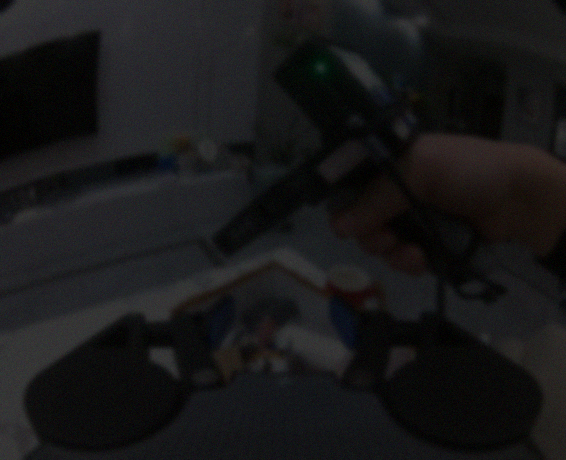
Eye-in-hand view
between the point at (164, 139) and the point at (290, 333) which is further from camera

The point at (164, 139).

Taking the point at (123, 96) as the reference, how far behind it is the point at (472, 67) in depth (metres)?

2.06 m.

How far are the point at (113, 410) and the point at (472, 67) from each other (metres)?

5.96 m.

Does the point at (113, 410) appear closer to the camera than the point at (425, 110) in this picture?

Yes.

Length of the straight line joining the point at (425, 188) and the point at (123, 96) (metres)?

1.82 m.

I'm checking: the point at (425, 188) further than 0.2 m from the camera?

No.

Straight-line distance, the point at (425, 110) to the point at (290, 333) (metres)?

3.52 m.

